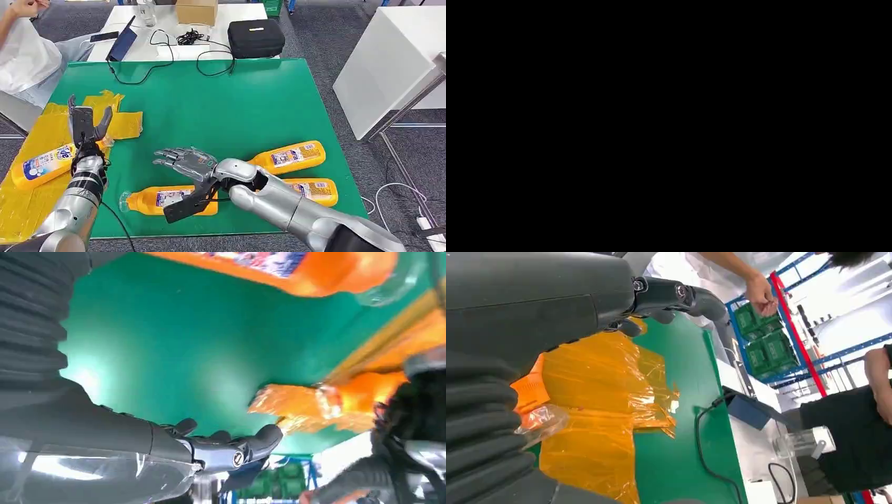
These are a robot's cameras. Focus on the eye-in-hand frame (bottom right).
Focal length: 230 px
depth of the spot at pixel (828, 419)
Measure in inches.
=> It's roughly 36.4 in from the lens.
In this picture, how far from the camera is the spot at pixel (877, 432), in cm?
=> The spot at pixel (877, 432) sits about 81.4 cm away.
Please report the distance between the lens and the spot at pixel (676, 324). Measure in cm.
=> The spot at pixel (676, 324) sits about 59.3 cm away.
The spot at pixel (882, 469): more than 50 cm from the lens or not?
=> yes
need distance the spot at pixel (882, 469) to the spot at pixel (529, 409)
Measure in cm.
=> I'd say 111.2 cm.
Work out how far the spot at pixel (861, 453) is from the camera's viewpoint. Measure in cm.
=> 83.4 cm or so.
